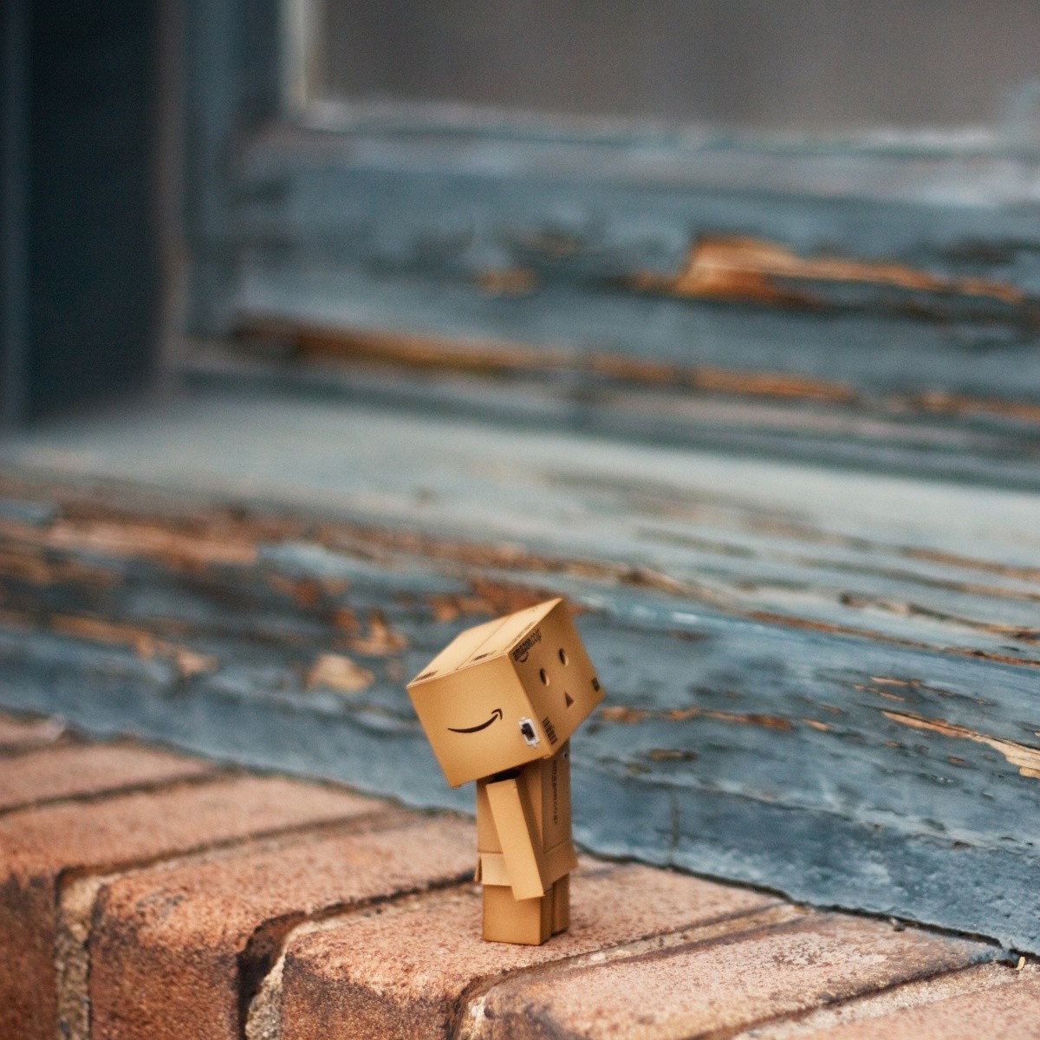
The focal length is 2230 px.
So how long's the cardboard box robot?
Around 3.1 inches.
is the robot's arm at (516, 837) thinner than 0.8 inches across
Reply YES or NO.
YES.
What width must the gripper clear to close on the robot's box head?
Around 1.7 inches.
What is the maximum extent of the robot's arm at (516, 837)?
Around 1.2 inches.
